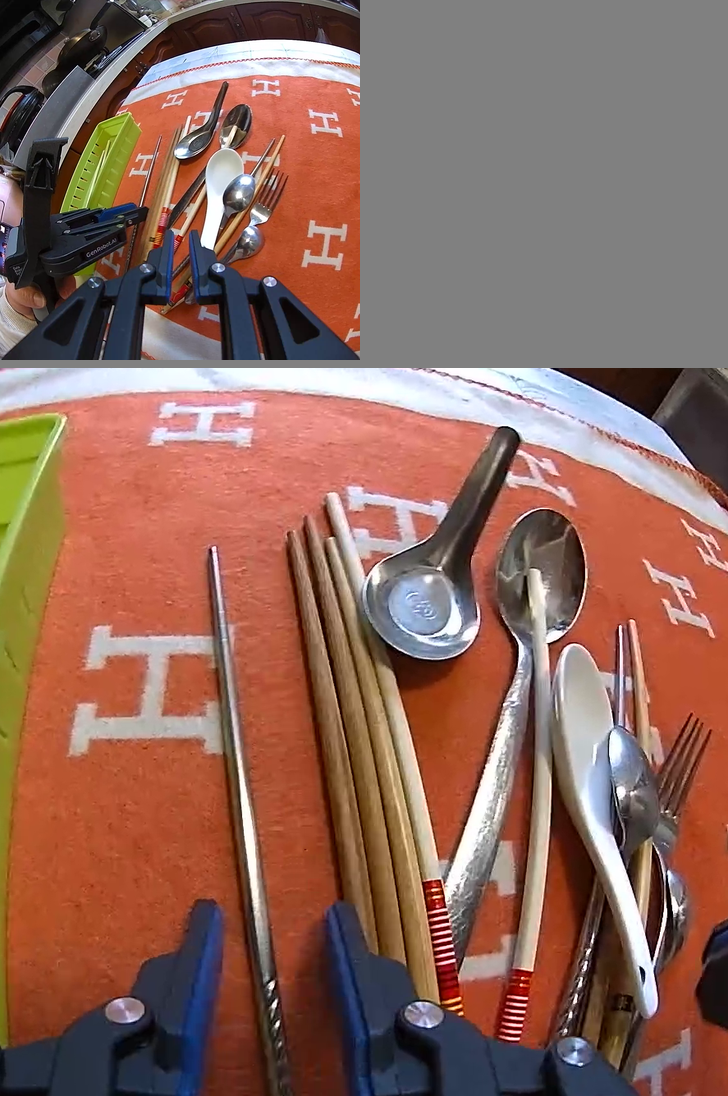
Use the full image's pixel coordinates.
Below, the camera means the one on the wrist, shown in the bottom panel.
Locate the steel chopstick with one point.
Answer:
(239, 780)

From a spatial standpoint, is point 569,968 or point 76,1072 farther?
point 569,968

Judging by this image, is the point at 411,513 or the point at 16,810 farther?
the point at 411,513

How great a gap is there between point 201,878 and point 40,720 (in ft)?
0.22

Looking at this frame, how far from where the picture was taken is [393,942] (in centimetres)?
12.2

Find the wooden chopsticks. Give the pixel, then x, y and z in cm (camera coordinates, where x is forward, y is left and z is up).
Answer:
[351, 761], at (14.4, 0.3, -0.8)

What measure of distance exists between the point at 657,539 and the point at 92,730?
1.074ft

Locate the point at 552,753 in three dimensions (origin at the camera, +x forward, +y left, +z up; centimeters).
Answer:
(15.9, -6.3, -0.6)

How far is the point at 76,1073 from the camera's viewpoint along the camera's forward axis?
50 millimetres

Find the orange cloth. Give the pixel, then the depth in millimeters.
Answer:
(137, 564), 157 millimeters

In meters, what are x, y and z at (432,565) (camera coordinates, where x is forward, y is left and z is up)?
(0.183, -0.028, 0.063)

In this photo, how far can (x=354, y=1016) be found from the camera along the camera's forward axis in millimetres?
77

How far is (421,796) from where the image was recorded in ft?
0.47

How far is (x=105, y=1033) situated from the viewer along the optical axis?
2.36 inches

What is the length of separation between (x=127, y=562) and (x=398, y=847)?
13.0 cm

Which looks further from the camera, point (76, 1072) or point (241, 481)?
point (241, 481)

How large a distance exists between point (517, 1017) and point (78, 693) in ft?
0.53

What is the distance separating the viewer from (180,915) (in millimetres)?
117

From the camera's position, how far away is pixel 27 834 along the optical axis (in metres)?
0.11

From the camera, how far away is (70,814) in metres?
0.12
